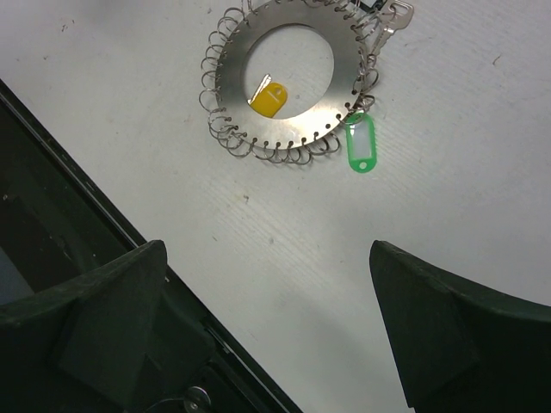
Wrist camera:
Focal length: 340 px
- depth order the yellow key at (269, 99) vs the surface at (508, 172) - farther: the yellow key at (269, 99)
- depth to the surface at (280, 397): 0.30 m
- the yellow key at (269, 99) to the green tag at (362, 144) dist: 0.09 m
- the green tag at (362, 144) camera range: 0.28 m
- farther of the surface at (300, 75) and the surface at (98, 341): the surface at (300, 75)
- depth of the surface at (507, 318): 0.06 m
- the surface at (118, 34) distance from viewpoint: 0.37 m
